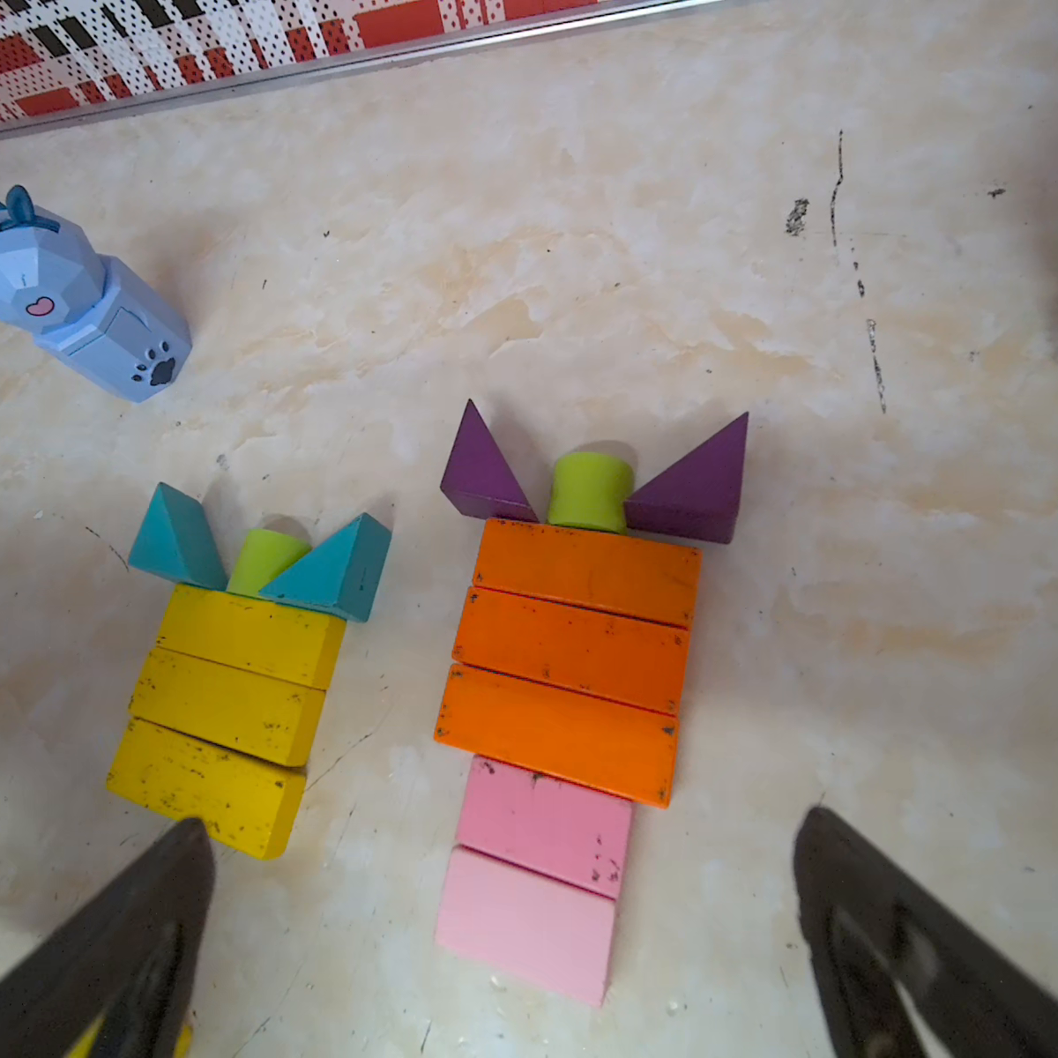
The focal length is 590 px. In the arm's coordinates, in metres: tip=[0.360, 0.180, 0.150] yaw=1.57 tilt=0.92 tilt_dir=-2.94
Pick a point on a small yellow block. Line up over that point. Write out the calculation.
Small yellow block: at (179, 777)
Spot straight below the gripper: (586, 837)
Gap right in the picture ≈ -0.173 m
Gap up in the picture ≈ 0.019 m
Picture right, in the arm's axes = (cos(yaw), sin(yaw)) = (cos(1.57), sin(1.57)) = (0.001, 1.000)
Picture up, in the arm's axes = (-sin(yaw), cos(yaw)) = (-1.000, 0.001)
Move = gap right × picture right + gap up × picture up = -0.173 × (0.001, 1.000) + 0.019 × (-1.000, 0.001) = (-0.019, -0.173) m
Target = tip + move = (0.360, 0.180) + (-0.019, -0.173) = (0.341, 0.007) m
Length of the move = √((-0.019)² + (-0.173)²) = 0.174 m
Lined up to begin with (within 0.02 m)? 0.174 ≥ 0.02, so no
